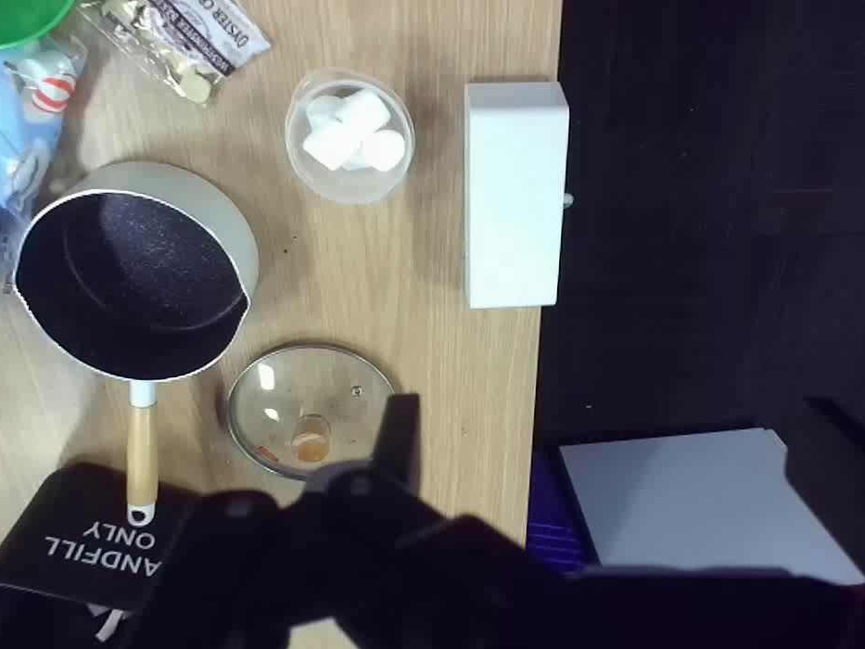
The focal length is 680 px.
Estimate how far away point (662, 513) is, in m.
1.607
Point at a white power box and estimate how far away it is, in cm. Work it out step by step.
Location: (518, 112)
Edges: (516, 82), (516, 306)
Apparent size = 306 - 82 = 224 px
Real size ≈ 18.2 cm
Distance from the camera = focal length · real size / apparent size = 680 · 18.2 / 224 = 55.2 cm
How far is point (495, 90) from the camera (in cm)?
53.0
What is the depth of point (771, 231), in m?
1.572
